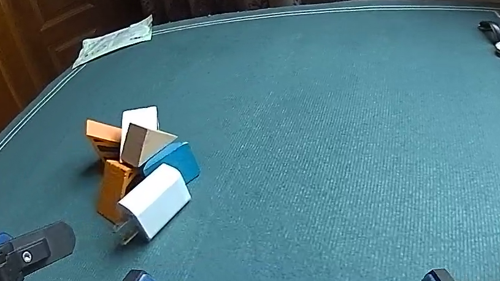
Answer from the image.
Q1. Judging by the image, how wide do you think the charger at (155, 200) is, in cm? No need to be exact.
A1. 3 cm

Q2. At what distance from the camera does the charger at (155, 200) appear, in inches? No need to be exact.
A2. 9 in

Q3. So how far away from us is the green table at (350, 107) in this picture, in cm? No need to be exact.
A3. 31 cm

